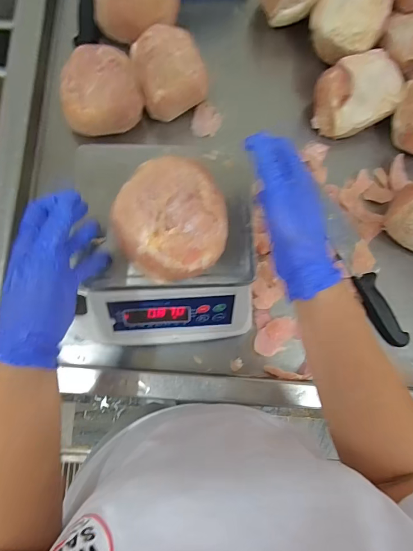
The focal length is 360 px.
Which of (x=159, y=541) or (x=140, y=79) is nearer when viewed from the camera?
(x=159, y=541)

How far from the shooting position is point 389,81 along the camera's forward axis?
62.4 cm

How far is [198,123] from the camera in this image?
0.643 metres

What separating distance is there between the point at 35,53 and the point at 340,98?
0.481m

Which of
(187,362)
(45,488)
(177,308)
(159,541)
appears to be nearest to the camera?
(159,541)

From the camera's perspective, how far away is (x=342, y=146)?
66.4 cm

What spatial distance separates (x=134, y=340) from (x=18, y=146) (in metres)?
0.332

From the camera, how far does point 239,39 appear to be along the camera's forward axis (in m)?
0.770

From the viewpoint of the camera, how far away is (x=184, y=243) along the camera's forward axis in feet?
1.118

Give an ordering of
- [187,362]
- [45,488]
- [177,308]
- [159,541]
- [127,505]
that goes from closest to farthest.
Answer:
[159,541]
[127,505]
[45,488]
[177,308]
[187,362]

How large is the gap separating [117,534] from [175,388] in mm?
285

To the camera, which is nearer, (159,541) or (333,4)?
(159,541)

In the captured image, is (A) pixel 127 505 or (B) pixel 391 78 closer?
(A) pixel 127 505

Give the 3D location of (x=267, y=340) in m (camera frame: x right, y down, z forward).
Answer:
(0.096, 0.105, 0.545)

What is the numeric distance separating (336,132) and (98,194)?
0.438m

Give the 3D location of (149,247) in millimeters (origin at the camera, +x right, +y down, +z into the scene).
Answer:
(-52, -23, 338)

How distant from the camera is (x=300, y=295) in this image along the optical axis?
1.029 ft

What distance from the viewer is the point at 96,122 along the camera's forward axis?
0.563 meters

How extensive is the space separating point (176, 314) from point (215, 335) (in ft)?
0.248

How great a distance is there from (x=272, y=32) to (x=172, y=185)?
531 mm

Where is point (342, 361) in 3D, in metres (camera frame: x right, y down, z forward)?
(0.119, 0.076, 0.300)

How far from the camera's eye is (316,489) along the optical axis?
231 millimetres

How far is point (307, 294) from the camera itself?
0.310 meters
